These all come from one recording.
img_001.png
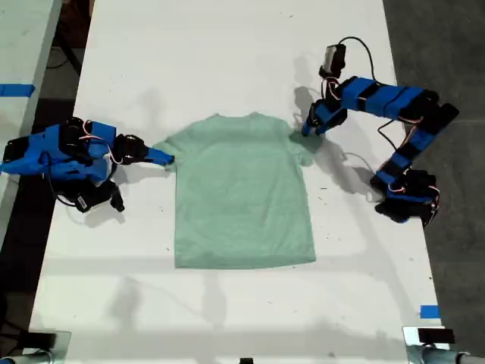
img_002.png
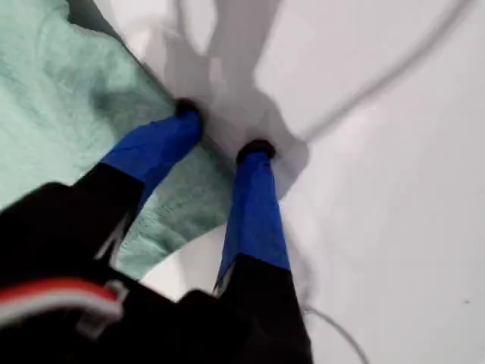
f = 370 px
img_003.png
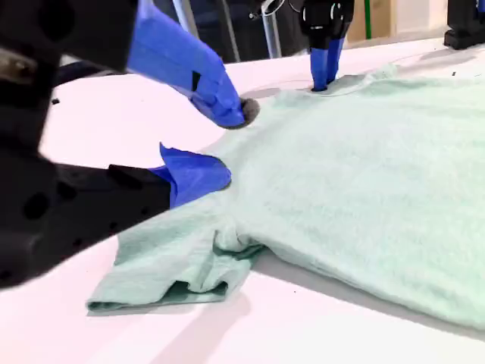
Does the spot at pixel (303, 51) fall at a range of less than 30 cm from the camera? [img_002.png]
Yep
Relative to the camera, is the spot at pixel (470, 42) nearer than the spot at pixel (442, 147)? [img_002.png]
Yep
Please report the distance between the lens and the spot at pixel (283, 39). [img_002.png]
17.6 cm
